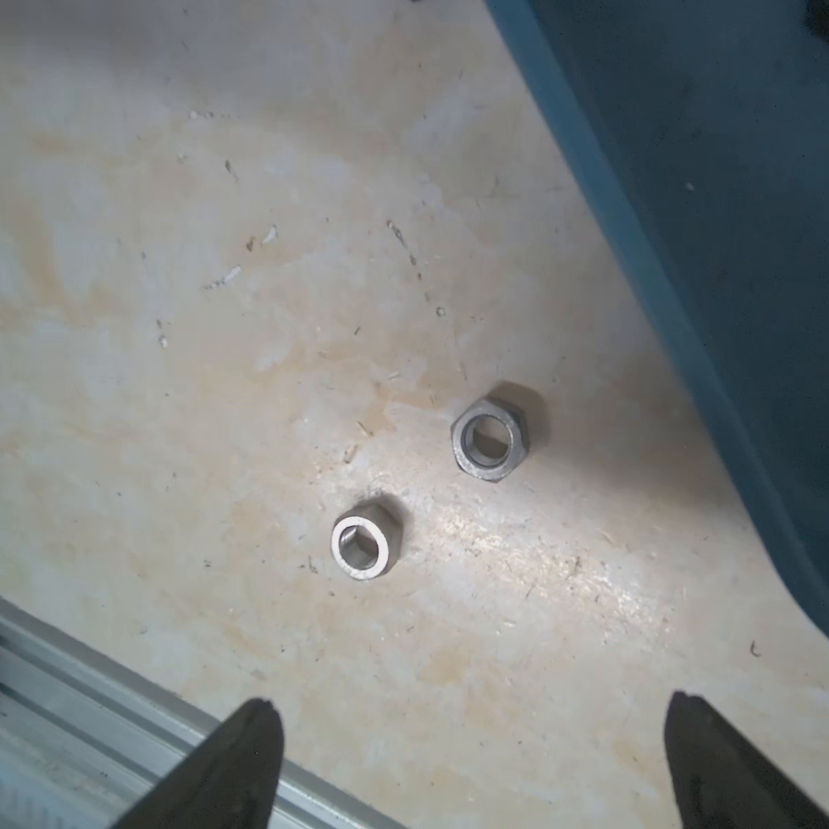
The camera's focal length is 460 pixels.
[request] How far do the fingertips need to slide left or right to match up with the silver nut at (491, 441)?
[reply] 4 millimetres to the right
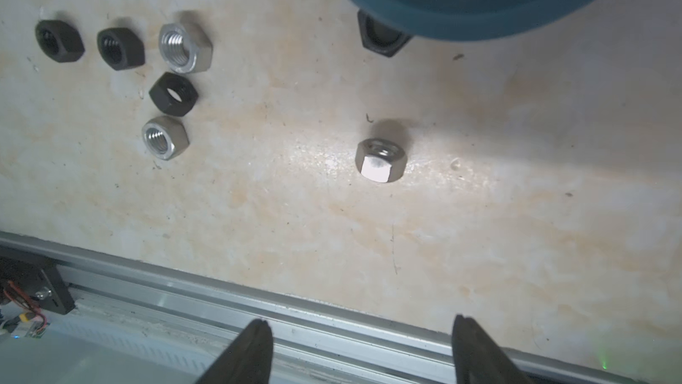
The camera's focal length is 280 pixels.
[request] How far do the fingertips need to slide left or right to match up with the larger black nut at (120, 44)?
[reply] 142 millimetres to the left
